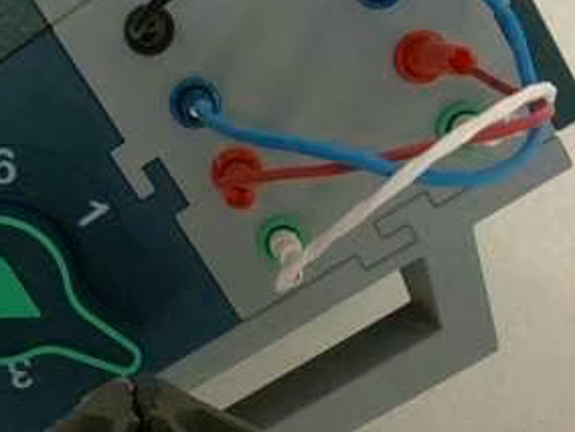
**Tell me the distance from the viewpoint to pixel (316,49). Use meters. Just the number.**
0.240

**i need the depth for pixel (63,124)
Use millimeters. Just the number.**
233

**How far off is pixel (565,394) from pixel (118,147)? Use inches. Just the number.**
8.8

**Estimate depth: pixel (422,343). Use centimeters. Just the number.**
25.8

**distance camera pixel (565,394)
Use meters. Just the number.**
0.372

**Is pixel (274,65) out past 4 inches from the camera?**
Yes.

